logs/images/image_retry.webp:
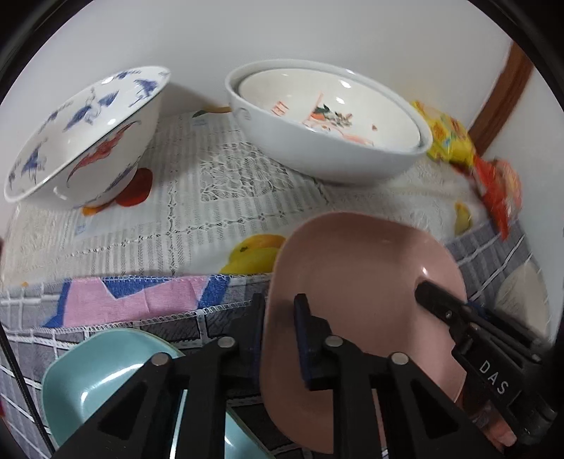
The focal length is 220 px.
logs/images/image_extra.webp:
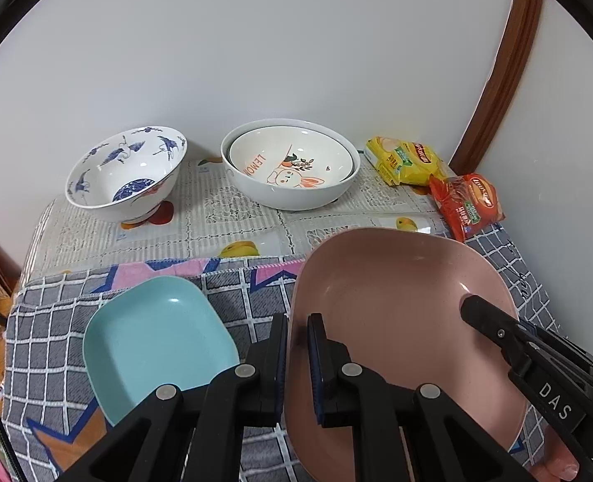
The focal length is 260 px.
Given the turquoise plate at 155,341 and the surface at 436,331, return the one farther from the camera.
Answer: The turquoise plate at 155,341 lies farther out.
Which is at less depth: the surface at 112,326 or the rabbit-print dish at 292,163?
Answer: Closer: the surface at 112,326
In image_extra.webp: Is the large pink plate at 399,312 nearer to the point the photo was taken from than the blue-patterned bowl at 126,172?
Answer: Yes.
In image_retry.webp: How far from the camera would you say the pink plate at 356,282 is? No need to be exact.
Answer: Its depth is about 5 in.
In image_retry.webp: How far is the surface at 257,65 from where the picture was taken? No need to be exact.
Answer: Depth: 7 in.
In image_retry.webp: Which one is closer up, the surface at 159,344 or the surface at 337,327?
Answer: The nearer one is the surface at 159,344.
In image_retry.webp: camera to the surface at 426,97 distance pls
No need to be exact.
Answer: Maybe 11 in.
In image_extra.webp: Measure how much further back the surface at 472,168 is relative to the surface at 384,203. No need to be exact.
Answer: About 7 in.
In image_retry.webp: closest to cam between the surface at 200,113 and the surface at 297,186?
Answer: That's the surface at 297,186.
